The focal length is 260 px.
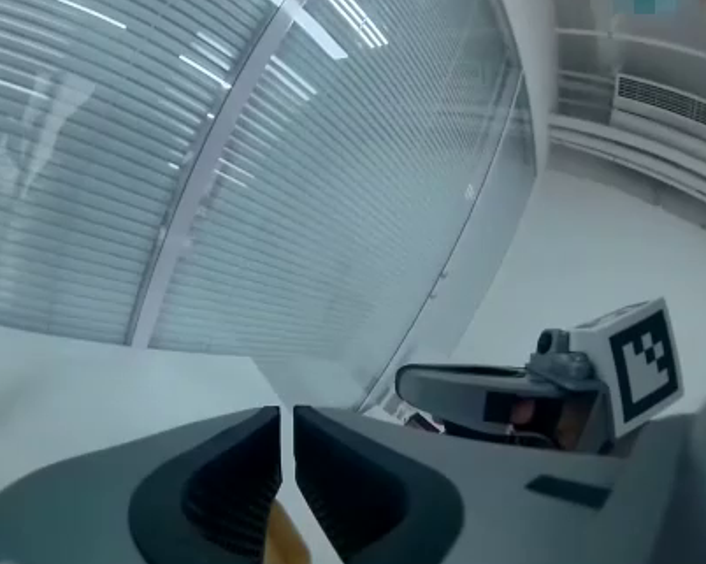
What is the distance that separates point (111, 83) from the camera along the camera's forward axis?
21.2 centimetres

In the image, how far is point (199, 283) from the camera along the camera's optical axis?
43.9cm

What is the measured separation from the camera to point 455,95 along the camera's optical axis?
0.791 meters

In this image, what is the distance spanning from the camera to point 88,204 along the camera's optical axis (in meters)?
0.252

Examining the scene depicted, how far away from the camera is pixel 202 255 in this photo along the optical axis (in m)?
0.424

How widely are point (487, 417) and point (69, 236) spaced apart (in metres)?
0.523

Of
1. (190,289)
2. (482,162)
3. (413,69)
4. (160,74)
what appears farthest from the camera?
(482,162)

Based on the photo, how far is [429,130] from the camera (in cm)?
75.5

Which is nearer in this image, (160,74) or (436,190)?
(160,74)

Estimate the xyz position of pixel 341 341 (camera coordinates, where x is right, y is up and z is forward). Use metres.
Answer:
(-0.033, -0.195, 0.862)

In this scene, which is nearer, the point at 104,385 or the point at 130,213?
the point at 104,385

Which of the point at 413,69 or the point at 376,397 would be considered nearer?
the point at 413,69

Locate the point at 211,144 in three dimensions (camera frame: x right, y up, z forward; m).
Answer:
(-0.203, 0.212, 0.332)

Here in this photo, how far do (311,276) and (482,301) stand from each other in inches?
65.38

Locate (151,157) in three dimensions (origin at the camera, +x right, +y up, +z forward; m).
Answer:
(-0.291, 0.194, 0.299)

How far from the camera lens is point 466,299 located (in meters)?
1.613

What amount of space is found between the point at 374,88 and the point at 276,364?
746 mm

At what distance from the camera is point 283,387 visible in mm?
759

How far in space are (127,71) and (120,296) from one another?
1.181 ft

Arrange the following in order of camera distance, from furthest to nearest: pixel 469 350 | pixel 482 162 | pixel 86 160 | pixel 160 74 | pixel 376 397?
pixel 469 350
pixel 376 397
pixel 482 162
pixel 160 74
pixel 86 160

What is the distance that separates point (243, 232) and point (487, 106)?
1.105 meters

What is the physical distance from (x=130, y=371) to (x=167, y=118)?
40.9cm

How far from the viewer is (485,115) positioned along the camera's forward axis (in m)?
0.978
